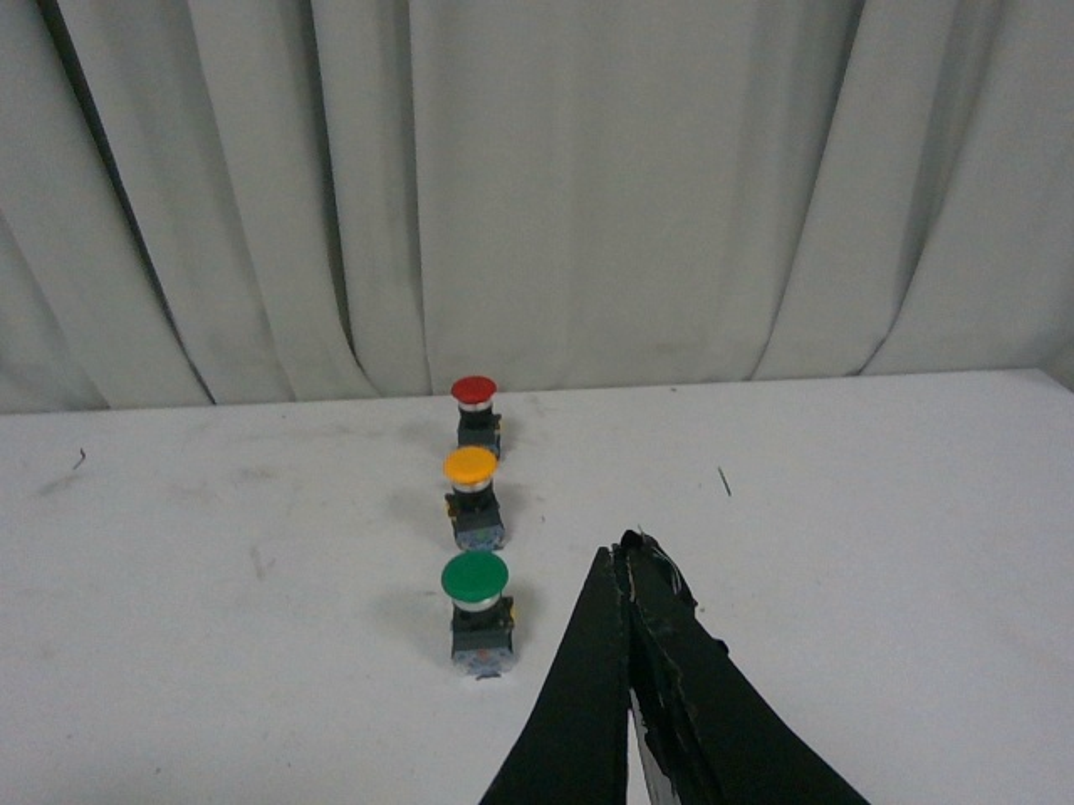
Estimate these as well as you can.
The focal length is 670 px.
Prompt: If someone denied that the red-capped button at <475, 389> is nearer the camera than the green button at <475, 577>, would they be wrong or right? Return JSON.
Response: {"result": "right"}

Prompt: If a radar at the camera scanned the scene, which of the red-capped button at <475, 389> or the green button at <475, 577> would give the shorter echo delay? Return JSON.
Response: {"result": "the green button"}

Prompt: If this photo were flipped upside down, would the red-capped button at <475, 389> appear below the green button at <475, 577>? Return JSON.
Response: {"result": "yes"}

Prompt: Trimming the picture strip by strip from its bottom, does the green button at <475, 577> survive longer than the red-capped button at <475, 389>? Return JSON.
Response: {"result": "no"}

